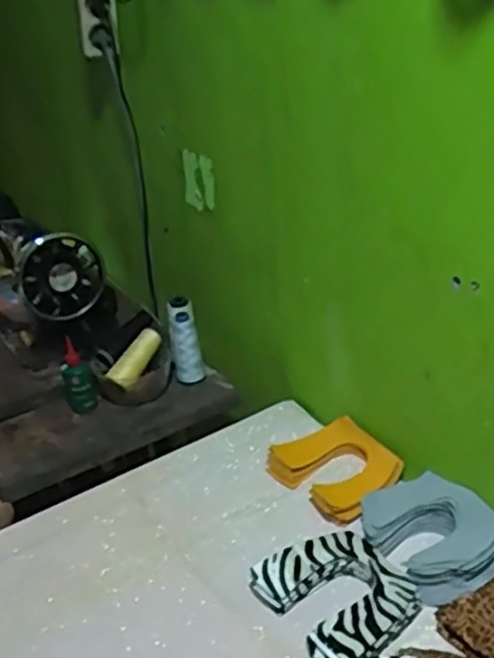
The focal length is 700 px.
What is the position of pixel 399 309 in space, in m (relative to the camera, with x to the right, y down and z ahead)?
(0.173, -0.021, 0.802)

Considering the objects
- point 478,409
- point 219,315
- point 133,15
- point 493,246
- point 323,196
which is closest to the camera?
point 493,246

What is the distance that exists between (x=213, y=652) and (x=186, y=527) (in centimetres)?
18.6

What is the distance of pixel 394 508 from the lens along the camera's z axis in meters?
0.785

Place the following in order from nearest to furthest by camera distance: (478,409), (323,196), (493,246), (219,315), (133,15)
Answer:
1. (493,246)
2. (478,409)
3. (323,196)
4. (133,15)
5. (219,315)

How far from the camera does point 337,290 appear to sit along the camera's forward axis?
0.888m

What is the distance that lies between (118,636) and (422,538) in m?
0.348

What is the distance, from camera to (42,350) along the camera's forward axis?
47.50 inches

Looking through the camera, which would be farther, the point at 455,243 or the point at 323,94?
the point at 323,94

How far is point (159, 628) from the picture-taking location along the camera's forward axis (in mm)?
712

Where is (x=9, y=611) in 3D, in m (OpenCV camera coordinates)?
(-0.259, 0.307, 0.743)

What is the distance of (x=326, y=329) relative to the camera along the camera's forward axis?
94.4cm

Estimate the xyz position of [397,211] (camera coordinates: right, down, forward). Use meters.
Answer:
(0.152, -0.116, 0.725)

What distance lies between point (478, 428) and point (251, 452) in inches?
12.78

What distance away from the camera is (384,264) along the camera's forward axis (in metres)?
0.787

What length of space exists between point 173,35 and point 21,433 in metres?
0.587

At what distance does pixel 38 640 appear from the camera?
704mm

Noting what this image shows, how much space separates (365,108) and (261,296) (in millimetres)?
387

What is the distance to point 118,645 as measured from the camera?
690mm

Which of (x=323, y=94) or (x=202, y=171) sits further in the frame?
(x=202, y=171)

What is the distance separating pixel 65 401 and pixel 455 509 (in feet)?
2.010

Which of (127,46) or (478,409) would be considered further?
(127,46)

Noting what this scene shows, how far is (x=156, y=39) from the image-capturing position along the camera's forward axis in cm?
100.9
